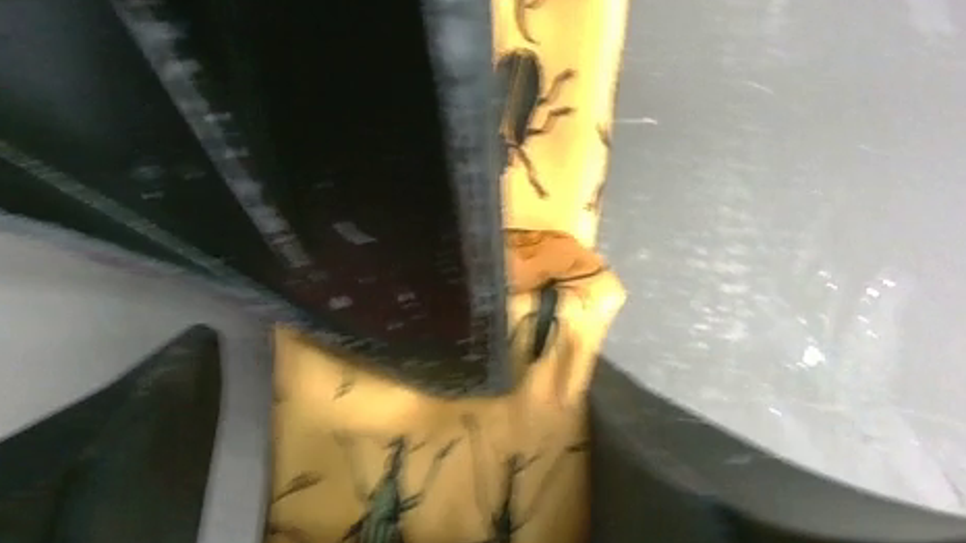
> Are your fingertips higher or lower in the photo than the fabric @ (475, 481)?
higher
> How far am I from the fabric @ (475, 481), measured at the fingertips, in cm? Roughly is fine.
~4 centimetres
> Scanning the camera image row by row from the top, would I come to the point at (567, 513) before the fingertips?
no
